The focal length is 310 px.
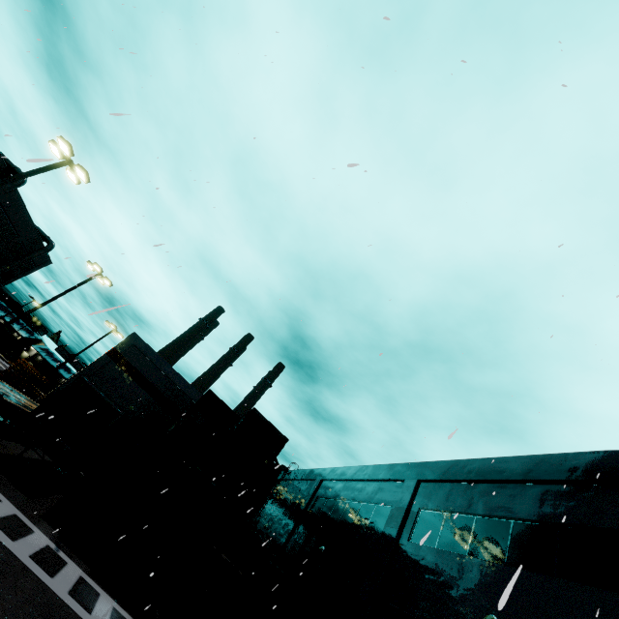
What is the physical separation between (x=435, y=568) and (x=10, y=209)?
5859 centimetres

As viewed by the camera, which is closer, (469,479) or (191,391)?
(469,479)

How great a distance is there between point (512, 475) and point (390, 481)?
7.42 metres

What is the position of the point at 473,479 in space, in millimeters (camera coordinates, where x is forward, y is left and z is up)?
(12641, -6696, -6933)

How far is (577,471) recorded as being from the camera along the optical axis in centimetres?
970

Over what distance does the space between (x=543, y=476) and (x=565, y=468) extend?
741 millimetres

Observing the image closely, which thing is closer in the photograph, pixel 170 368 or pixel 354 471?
pixel 354 471

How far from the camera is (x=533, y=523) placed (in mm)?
9906

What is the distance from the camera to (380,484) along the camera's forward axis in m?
17.9

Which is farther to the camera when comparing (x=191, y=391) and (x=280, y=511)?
(x=191, y=391)

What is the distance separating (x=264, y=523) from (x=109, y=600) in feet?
65.3

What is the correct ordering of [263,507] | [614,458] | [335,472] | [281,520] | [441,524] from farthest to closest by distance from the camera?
[263,507], [281,520], [335,472], [441,524], [614,458]

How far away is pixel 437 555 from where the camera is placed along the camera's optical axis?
458 inches

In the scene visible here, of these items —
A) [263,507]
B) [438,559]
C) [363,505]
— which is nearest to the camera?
[438,559]

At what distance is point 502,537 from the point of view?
10391 millimetres

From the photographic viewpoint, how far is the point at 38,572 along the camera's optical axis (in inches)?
312

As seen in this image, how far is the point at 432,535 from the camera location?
1263 centimetres

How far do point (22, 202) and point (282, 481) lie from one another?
4958cm

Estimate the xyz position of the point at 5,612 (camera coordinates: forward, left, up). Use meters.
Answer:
(5.86, 5.76, -5.74)

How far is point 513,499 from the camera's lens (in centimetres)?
1092

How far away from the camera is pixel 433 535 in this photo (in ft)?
41.3

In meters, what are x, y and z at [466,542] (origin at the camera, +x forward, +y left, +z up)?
(11.27, -5.72, -8.47)

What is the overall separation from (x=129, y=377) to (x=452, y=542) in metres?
31.3
